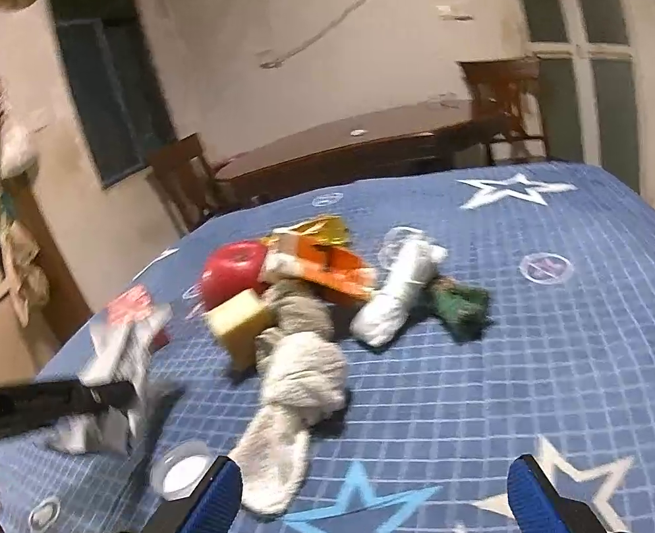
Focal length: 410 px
| closer to camera (the surface at [462, 386] vs the surface at [447, 37]) | the surface at [462, 386] |
| the surface at [360, 431] depth (from camera) | 0.20 m |
| the surface at [344, 117] z-depth | 2.21 m |
| the surface at [277, 56] camera range | 2.14 m |
| the surface at [326, 119] depth | 2.24 m |
| the surface at [162, 274] observed depth | 0.59 m |
